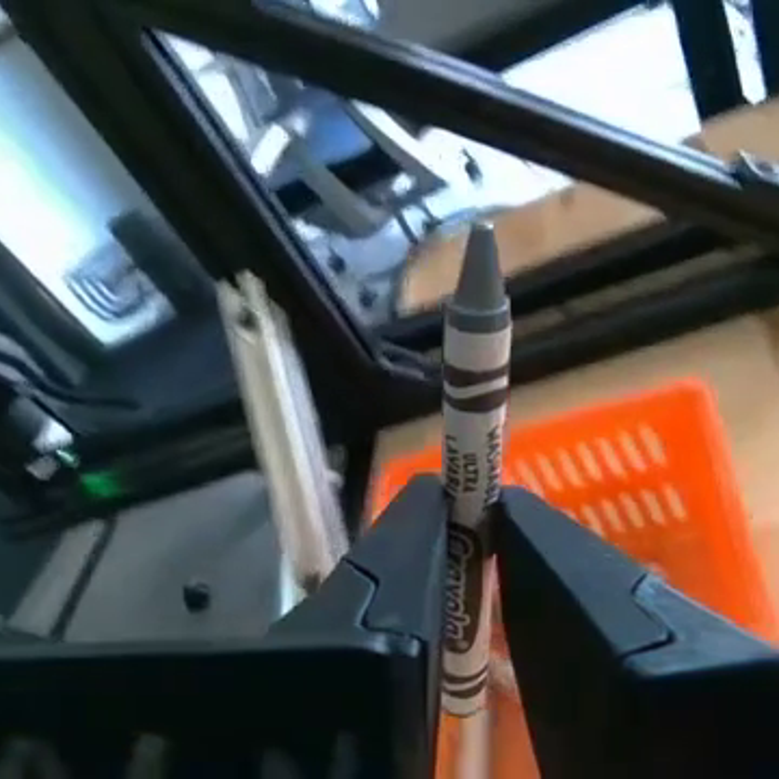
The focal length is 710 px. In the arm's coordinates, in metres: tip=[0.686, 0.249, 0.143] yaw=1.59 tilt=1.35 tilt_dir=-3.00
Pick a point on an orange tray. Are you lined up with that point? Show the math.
Orange tray: pixel (626, 461)
Going straight down, the gripper lands at: (487, 511)
Gap right in the picture ≈ 0.016 m
Gap up in the picture ≈ 0.094 m
Picture right, in the arm's axes = (cos(yaw), sin(yaw)) = (cos(1.59), sin(1.59)) = (-0.019, 1.000)
Picture up, in the arm's axes = (-sin(yaw), cos(yaw)) = (-1.000, -0.019)
Move = gap right * picture right + gap up * picture up = 0.016 * (-0.019, 1.000) + 0.094 * (-1.000, -0.019) = (-0.094, 0.014) m
Target = tip + move = (0.686, 0.249) + (-0.094, 0.014) = (0.592, 0.263) m
Length of the move = sqrt((-0.094)^2 + 0.014^2) = 0.095 m
Lined up (within 0.02 m)? 0.095 >= 0.02, so no
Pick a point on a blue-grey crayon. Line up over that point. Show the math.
Blue-grey crayon: pixel (477, 347)
Going straight down, the gripper lands at: (487, 511)
Gap right in the picture ≈ 0.012 m
Gap up in the picture ≈ -0.002 m
Picture right, in the arm's axes = (cos(yaw), sin(yaw)) = (cos(1.59), sin(1.59)) = (-0.019, 1.000)
Picture up, in the arm's axes = (-sin(yaw), cos(yaw)) = (-1.000, -0.019)
Move = gap right * picture right + gap up * picture up = 0.012 * (-0.019, 1.000) + (-0.002) * (-1.000, -0.019) = (0.002, 0.012) m
Target = tip + move = (0.686, 0.249) + (0.002, 0.012) = (0.688, 0.261) m
Length of the move = sqrt(0.002^2 + 0.012^2) = 0.012 m
Lined up before moving (within 0.02 m)? 0.012 < 0.02, so yes
